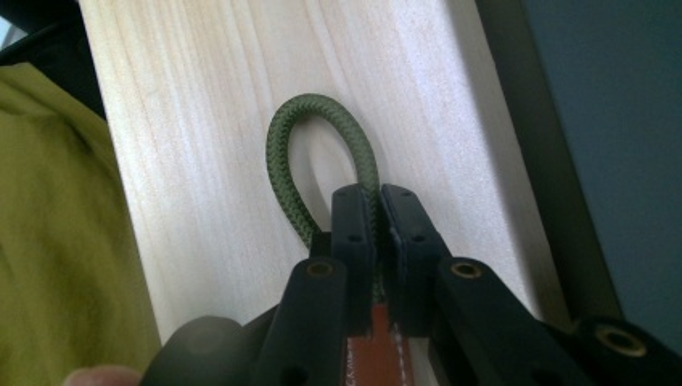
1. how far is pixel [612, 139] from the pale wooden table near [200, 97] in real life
5.2 inches
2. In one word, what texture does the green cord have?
Braided
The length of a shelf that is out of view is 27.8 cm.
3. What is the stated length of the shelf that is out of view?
The stated length of the shelf is 27.8 cm.
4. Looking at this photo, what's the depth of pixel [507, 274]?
4.2 inches
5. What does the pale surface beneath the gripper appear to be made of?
The pale surface appears to be made of wood.
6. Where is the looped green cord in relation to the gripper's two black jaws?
Partly between the jaws
